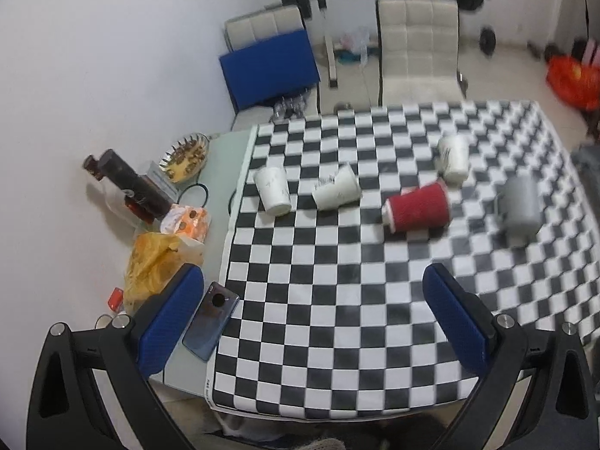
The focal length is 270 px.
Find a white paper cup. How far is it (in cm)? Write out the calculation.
Location: (270, 179)
Edge pixels: (267, 166), (278, 216)
Apparent size = sqrt((278 - 267)^2 + (216 - 166)^2) = 51 px
True size: about 10.7 cm
Depth = focal length * true size / apparent size = 270 * 10.7 / 51 = 56.6 cm
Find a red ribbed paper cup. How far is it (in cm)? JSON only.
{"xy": [423, 208], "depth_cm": 43.7}
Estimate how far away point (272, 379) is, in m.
0.386
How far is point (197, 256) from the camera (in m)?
0.442
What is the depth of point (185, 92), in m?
0.870
